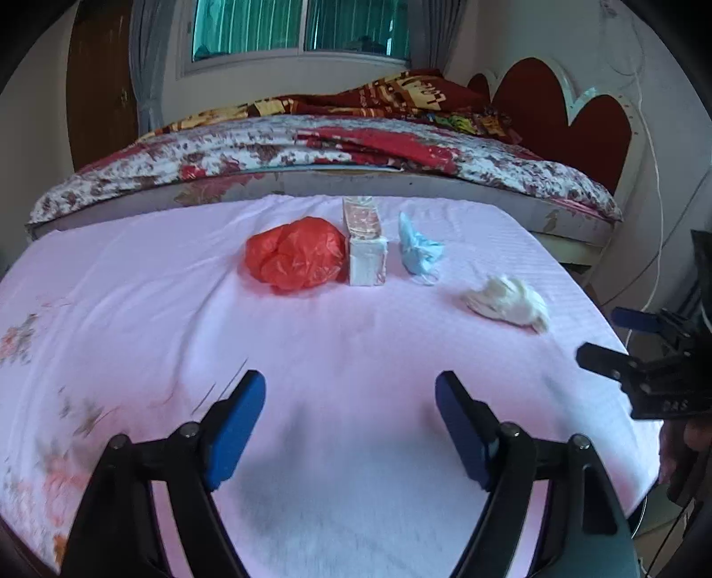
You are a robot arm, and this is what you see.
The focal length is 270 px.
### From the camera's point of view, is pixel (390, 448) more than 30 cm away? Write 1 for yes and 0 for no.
0

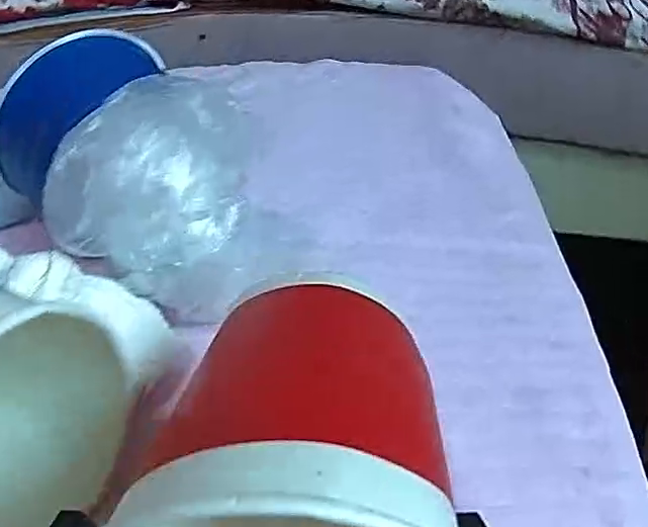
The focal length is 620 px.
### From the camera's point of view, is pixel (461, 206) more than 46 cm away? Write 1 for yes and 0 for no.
0

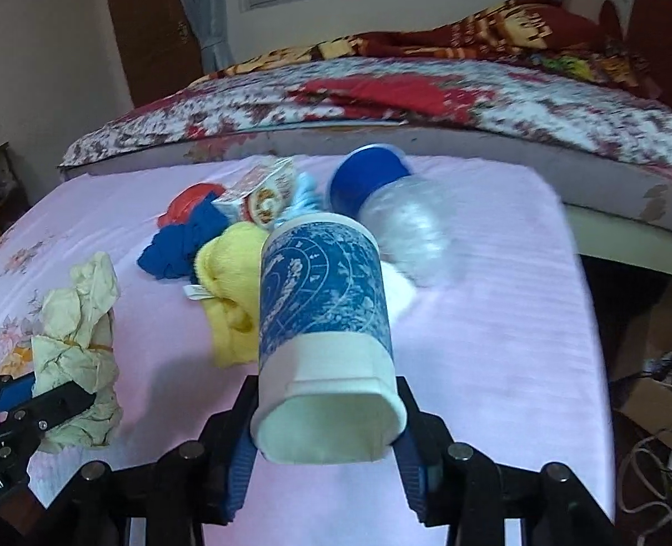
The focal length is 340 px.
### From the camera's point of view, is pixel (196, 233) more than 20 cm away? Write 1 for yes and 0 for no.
1

